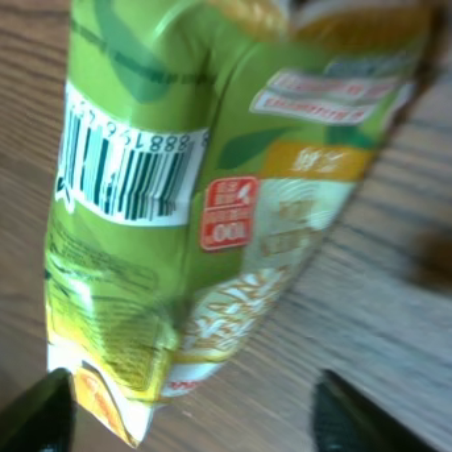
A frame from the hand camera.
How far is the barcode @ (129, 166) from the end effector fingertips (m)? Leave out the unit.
0.05
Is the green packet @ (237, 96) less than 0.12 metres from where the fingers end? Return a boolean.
True
